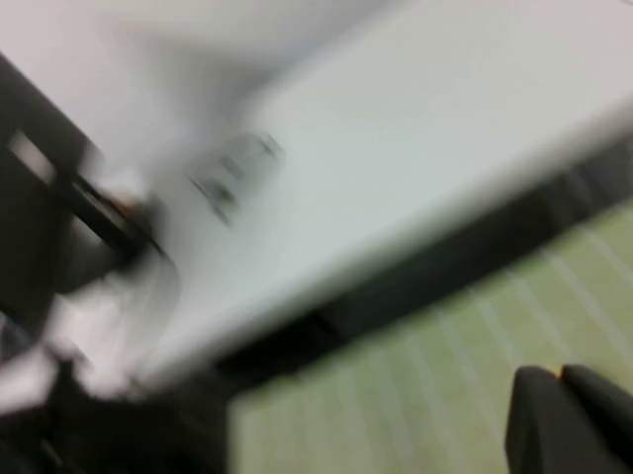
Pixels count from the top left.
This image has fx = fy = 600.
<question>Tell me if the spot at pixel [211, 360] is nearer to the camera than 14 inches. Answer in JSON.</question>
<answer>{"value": false}</answer>
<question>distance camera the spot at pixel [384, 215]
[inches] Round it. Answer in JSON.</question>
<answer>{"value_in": 27}</answer>
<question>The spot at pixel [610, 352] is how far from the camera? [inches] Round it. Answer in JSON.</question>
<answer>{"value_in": 20}</answer>
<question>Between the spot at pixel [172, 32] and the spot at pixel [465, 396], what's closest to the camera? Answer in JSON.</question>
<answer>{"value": "spot at pixel [465, 396]"}</answer>
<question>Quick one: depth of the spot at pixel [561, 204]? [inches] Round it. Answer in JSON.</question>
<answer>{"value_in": 30}</answer>
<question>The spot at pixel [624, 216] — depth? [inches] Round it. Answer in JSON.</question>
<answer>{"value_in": 23}</answer>
